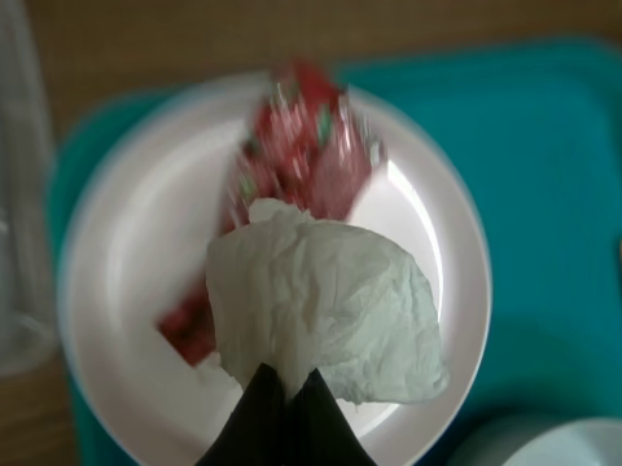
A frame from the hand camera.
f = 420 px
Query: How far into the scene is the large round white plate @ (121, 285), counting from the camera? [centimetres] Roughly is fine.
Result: 19
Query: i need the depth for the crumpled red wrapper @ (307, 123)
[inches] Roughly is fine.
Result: 7
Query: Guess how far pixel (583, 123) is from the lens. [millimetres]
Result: 232
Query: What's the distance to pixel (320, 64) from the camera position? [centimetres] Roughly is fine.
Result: 22
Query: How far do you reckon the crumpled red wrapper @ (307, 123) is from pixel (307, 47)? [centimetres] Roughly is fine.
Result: 7
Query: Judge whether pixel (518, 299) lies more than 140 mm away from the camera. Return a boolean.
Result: true
